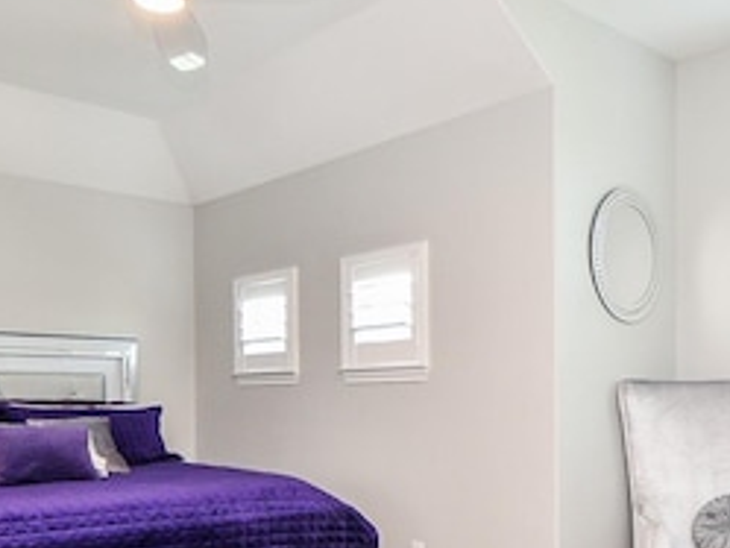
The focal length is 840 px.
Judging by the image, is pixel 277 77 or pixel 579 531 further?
pixel 277 77

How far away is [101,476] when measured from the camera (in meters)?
3.72

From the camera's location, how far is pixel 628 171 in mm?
3868

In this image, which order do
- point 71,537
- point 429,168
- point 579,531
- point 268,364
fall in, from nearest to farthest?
point 71,537 → point 579,531 → point 429,168 → point 268,364

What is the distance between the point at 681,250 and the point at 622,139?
0.67 metres

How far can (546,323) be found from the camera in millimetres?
3404

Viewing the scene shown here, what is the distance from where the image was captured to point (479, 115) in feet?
12.4

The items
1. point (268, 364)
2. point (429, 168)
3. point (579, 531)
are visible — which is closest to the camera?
point (579, 531)

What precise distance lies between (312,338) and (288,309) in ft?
0.84

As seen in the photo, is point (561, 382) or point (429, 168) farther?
point (429, 168)

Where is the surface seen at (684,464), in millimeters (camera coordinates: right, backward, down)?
(1385, -3498, 827)

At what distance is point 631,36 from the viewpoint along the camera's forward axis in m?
3.96

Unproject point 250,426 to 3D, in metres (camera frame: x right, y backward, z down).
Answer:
(-0.67, -4.97, 0.92)

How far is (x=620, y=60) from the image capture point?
390 cm

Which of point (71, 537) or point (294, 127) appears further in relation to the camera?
point (294, 127)

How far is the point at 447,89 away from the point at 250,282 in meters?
1.83

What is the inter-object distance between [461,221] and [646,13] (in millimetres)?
1163

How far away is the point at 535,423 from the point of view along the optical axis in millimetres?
3392

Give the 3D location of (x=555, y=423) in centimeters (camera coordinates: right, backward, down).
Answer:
(78, -333, 61)

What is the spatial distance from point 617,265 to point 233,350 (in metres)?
2.45

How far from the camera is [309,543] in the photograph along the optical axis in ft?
10.5

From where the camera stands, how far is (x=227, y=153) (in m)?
5.05

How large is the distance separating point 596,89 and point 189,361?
3110 millimetres
